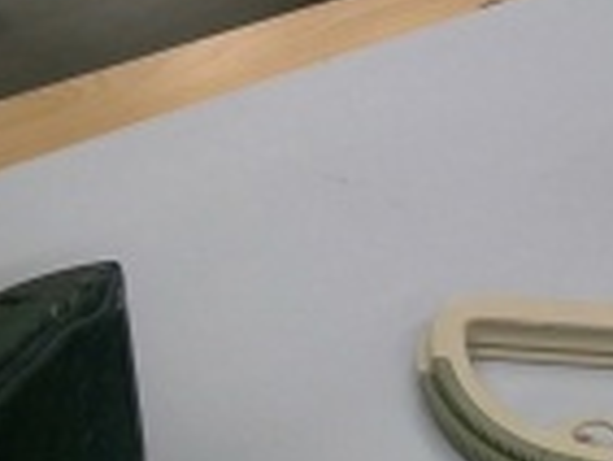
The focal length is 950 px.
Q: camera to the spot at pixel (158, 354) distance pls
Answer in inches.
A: 13.7
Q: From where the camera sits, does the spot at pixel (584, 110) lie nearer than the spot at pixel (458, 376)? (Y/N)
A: N
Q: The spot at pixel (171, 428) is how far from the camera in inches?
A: 12.6
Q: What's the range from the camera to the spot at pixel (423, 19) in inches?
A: 22.6
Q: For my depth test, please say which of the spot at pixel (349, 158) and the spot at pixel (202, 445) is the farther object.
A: spot at pixel (349, 158)
